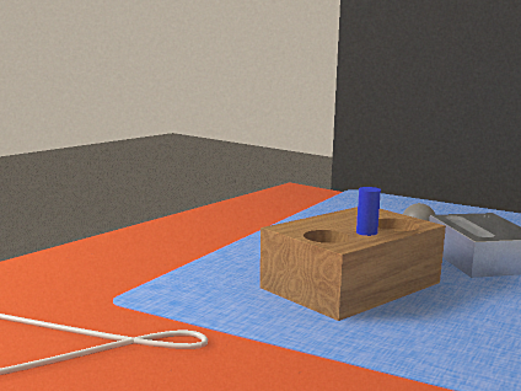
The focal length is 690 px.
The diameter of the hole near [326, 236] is 4 cm.
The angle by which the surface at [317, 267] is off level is 90°.
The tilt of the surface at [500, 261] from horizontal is 90°.
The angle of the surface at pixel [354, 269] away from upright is 0°.
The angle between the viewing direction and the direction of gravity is 77°.
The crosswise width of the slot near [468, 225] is 2 cm.
